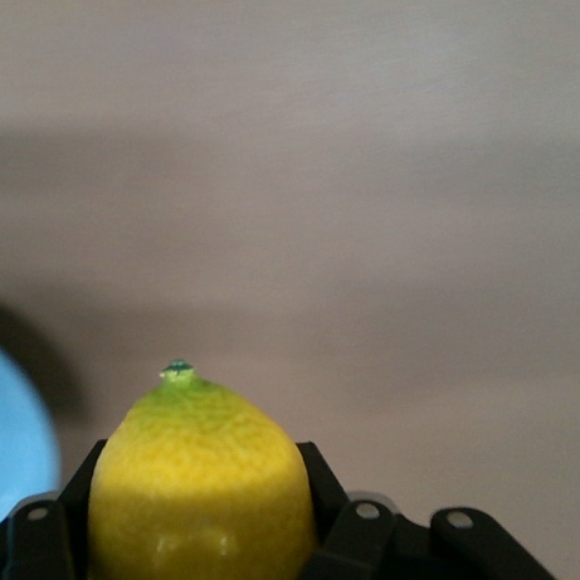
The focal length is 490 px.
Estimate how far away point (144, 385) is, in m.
0.29
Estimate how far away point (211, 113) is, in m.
0.24
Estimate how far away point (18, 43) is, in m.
0.22
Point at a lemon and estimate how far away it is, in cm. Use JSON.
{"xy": [200, 492], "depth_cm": 10.1}
